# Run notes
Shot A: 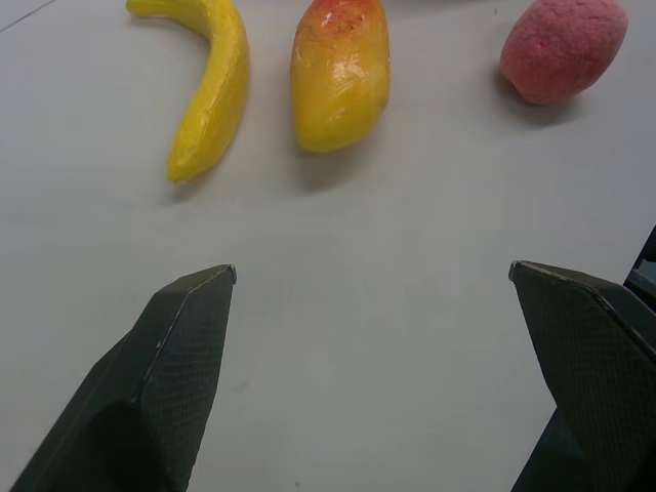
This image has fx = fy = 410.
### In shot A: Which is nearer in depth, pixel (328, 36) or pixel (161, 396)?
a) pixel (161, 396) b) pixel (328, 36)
a) pixel (161, 396)

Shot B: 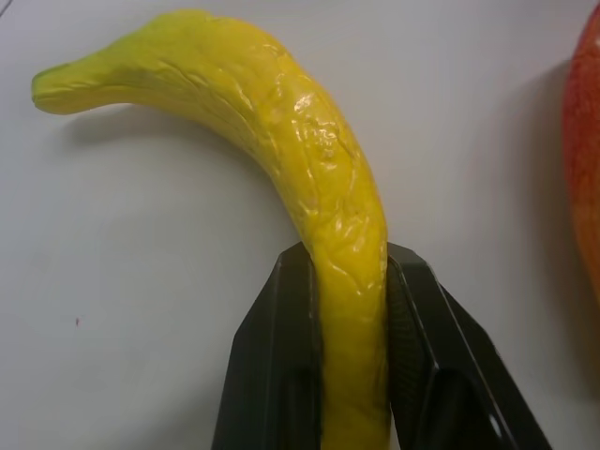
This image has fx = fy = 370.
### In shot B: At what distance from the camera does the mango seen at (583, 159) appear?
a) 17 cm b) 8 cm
b) 8 cm

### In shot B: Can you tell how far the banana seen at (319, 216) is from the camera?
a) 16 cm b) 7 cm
b) 7 cm

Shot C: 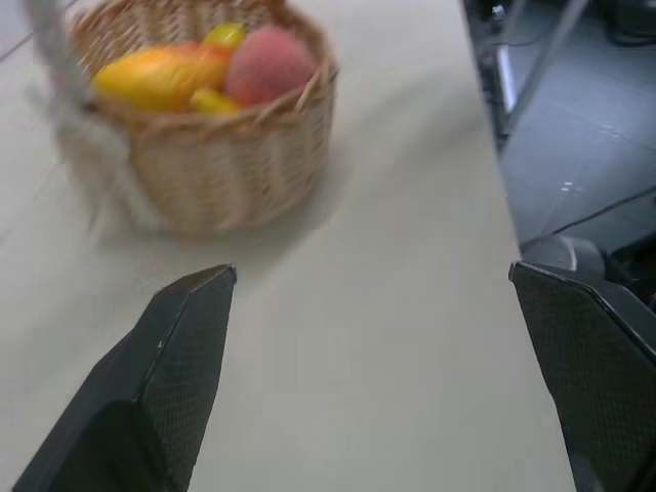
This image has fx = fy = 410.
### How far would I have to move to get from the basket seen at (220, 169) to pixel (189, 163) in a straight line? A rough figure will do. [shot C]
2 cm.

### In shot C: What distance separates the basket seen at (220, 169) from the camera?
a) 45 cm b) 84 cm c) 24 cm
c) 24 cm

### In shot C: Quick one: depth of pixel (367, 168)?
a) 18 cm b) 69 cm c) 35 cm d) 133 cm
c) 35 cm

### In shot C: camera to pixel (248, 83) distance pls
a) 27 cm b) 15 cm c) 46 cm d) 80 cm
a) 27 cm

